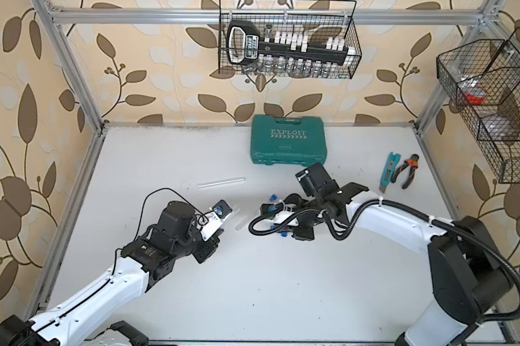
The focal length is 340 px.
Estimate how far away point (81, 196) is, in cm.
106.9
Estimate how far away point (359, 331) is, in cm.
81.1
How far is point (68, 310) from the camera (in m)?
0.465
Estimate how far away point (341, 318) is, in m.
0.825
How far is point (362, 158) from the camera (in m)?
1.133
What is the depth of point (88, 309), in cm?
48.3
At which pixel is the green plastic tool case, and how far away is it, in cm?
(307, 146), 111.0 cm
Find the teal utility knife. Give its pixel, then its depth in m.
(393, 159), 1.117 m
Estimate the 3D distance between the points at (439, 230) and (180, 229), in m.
0.437
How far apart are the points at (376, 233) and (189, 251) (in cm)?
36.6
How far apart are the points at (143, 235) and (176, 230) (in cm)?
6.9
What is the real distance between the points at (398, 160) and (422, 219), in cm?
65.0
